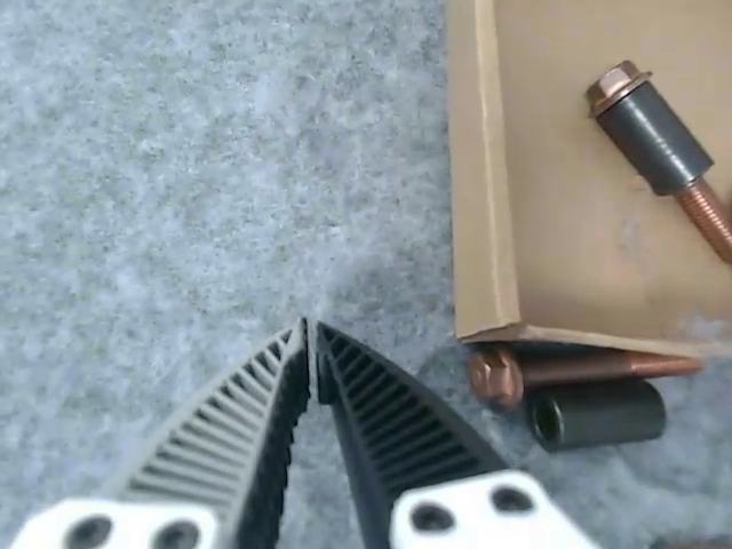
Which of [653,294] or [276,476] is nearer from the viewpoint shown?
[276,476]

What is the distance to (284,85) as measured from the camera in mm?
175

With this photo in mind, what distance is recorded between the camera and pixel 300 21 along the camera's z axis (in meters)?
0.180

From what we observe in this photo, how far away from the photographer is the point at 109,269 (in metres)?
0.158

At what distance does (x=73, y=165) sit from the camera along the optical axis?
0.163 meters

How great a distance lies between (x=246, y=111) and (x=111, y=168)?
0.046m

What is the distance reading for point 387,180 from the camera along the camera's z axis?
171 millimetres

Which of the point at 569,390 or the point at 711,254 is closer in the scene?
the point at 569,390

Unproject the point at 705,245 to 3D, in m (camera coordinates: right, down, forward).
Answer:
(0.114, -0.010, 0.174)

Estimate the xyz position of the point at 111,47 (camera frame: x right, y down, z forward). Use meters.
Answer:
(-0.084, -0.076, 0.172)

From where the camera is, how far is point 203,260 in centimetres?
16.0

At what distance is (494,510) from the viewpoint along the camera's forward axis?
0.072m

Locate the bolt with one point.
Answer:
[572, 368]

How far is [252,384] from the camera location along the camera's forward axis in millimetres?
99

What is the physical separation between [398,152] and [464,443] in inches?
4.42

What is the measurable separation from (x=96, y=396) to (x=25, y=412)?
0.020 meters

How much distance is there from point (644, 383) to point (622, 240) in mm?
47

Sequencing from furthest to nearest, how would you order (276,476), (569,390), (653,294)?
(653,294) → (569,390) → (276,476)
